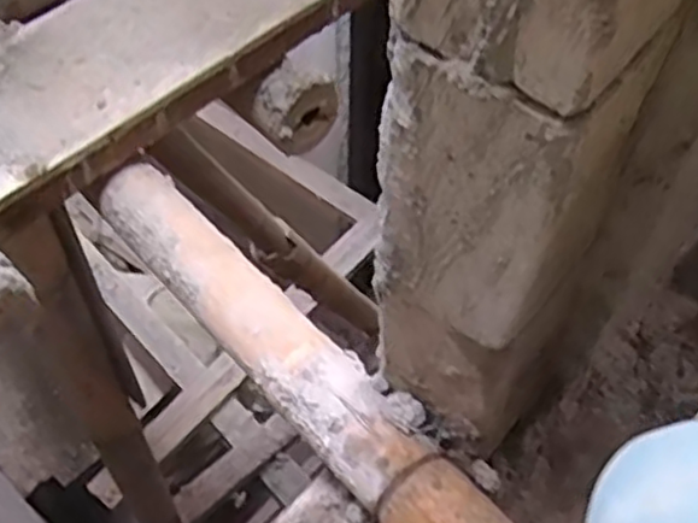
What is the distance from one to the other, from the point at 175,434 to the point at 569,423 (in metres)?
1.93

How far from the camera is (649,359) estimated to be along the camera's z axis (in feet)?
2.58

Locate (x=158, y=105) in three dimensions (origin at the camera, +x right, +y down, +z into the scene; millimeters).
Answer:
(-182, -149, 761)

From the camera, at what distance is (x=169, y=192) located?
0.78 meters

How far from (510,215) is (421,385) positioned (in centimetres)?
24.0

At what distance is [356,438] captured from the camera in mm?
619

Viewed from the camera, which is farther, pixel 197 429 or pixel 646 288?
pixel 197 429

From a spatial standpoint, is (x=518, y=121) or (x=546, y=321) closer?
(x=518, y=121)

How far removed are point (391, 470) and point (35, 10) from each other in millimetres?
682

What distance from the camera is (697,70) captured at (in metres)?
0.44

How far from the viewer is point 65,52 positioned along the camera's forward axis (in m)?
0.80

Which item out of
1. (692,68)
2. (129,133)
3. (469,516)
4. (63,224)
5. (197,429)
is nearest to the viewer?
(692,68)

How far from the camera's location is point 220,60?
31.86 inches

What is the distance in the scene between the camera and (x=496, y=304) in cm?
46.9

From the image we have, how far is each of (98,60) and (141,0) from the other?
0.336 ft

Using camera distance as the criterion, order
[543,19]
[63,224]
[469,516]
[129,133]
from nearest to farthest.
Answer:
[543,19]
[469,516]
[129,133]
[63,224]

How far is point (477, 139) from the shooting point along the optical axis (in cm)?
38.6

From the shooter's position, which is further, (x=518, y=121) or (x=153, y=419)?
(x=153, y=419)

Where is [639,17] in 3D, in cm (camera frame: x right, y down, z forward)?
(12.0, -10.1, 33.3)

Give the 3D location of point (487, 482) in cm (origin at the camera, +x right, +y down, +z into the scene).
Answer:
(10.6, 17.0, 61.5)

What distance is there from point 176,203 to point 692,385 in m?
0.53

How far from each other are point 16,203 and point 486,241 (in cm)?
46.7

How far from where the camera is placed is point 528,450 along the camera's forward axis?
70.8 centimetres
